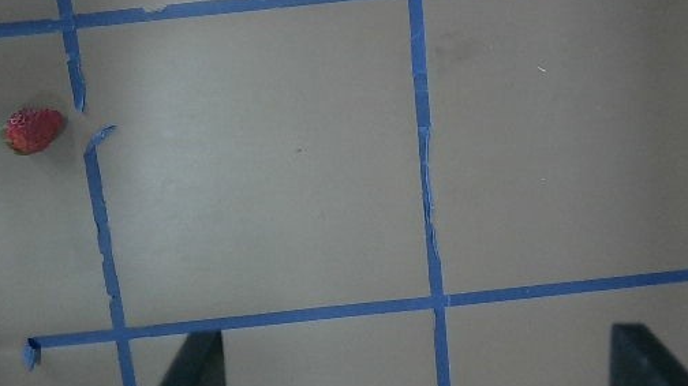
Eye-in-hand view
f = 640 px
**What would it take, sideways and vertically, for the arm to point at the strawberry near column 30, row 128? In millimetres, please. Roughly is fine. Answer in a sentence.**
244mm left and 19mm up should do it.

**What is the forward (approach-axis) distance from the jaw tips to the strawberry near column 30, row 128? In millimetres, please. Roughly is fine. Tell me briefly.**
Approximately 274mm.

